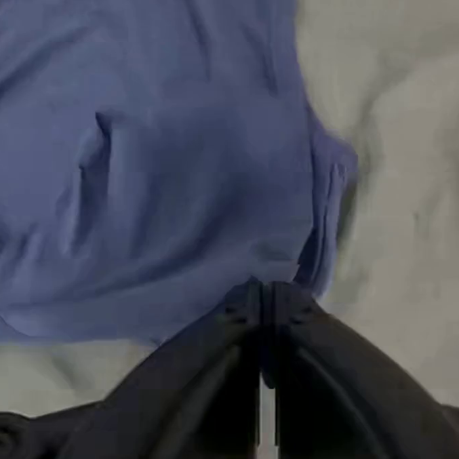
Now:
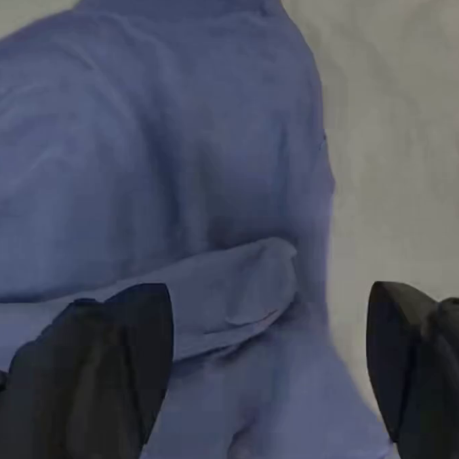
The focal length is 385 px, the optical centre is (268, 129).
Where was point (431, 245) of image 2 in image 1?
[376, 14]
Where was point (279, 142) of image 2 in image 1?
out of view
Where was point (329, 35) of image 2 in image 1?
out of view
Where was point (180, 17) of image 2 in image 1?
out of view
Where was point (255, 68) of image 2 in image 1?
out of view
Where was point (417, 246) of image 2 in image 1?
[365, 15]
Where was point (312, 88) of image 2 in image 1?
out of view
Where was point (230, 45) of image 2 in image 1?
out of view
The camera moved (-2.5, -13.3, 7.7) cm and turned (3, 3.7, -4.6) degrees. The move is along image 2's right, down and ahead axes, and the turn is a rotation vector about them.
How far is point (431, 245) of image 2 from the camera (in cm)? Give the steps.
In image 1: (376, 14)
Lens distortion: too large to triangulate
Depth ≈ 20.4 cm
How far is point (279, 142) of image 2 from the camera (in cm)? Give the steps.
In image 1: out of view, so can't triangulate
Depth ≈ 23.5 cm
